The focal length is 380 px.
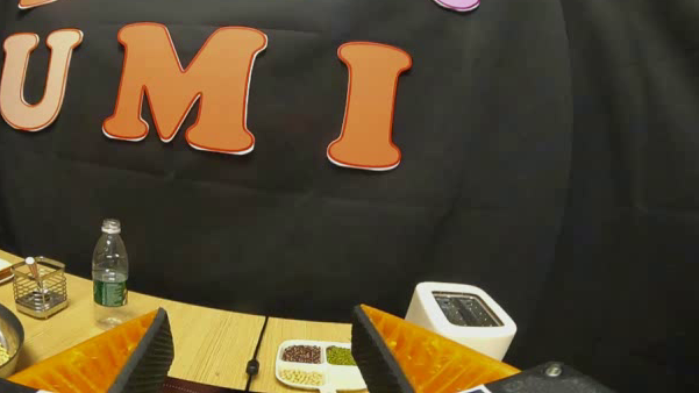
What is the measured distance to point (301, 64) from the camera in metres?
0.685

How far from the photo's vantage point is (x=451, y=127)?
29.57 inches

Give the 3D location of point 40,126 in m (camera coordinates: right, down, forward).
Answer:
(-0.677, -0.160, 0.600)

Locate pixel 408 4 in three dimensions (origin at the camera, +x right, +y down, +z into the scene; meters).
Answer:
(0.154, -0.463, 0.709)

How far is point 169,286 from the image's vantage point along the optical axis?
0.720 m

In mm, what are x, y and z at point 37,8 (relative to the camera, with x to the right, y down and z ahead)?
(-733, -509, 549)

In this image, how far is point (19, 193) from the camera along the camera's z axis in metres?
0.628

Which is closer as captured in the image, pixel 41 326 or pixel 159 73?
pixel 41 326

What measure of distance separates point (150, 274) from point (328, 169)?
46.2 centimetres

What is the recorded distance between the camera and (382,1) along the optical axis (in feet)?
2.289

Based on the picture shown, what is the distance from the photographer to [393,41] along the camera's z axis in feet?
2.328

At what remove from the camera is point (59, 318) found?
50.6cm

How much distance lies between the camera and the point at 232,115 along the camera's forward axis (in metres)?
0.675

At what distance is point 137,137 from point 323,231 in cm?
43.9

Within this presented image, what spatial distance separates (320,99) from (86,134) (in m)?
0.510

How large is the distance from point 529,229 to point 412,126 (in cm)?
40.3

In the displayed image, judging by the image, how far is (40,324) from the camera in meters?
0.459

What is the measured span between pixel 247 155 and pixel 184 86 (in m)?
0.204

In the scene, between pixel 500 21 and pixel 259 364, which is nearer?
pixel 259 364

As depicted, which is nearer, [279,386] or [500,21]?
[279,386]

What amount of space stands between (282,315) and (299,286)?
0.291 ft

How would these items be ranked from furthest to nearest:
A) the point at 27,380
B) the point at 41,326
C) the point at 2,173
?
1. the point at 2,173
2. the point at 41,326
3. the point at 27,380

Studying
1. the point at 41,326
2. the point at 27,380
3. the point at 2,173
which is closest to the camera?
the point at 27,380
